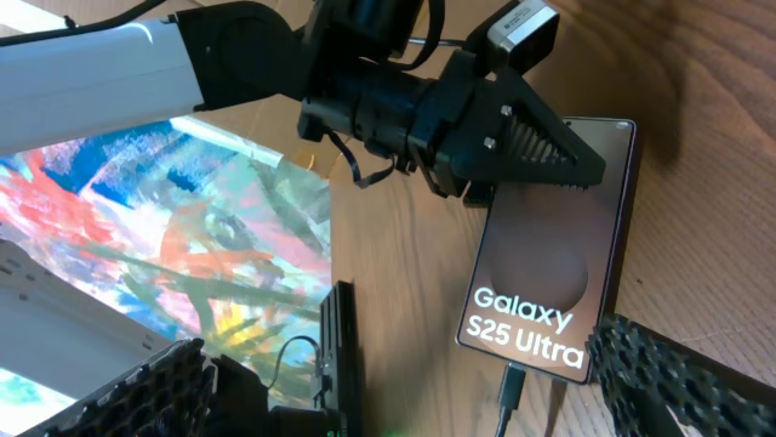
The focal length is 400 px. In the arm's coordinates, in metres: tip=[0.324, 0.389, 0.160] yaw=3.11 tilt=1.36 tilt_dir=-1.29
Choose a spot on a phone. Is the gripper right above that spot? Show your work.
Phone: pixel (546, 277)
Going straight down, the gripper lands: below the picture
Gap right in the picture ≈ -0.030 m
Gap up in the picture ≈ 0.096 m
Picture right, in the arm's axes = (cos(yaw), sin(yaw)) = (cos(3.11), sin(3.11)) = (-1.000, 0.032)
Picture up, in the arm's axes = (-sin(yaw), cos(yaw)) = (-0.032, -1.000)
Move = gap right × picture right + gap up × picture up = -0.030 × (-1.000, 0.032) + 0.096 × (-0.032, -1.000) = (0.027, -0.097) m
Target = tip + move = (0.324, 0.389) + (0.027, -0.097) = (0.351, 0.292) m
Distance to move = √(0.027² + (-0.097)²) = 0.101 m
Lined up (within 0.02 m)? 0.101 ≥ 0.02, so no
